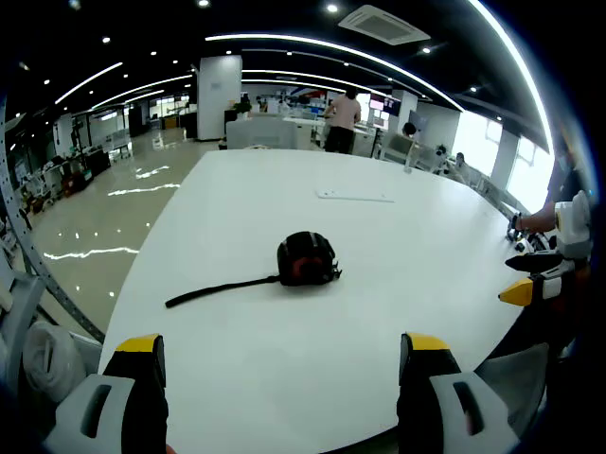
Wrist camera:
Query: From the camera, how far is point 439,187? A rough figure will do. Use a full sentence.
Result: From the viewpoint of this photo, point 439,187 is 96 centimeters away.
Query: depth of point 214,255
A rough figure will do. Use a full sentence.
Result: In camera coordinates, point 214,255 has a depth of 36 centimeters.
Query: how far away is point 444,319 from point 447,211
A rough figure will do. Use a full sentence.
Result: Between point 447,211 and point 444,319, the distance is 64 centimeters.
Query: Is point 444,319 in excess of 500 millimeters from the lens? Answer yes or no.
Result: no
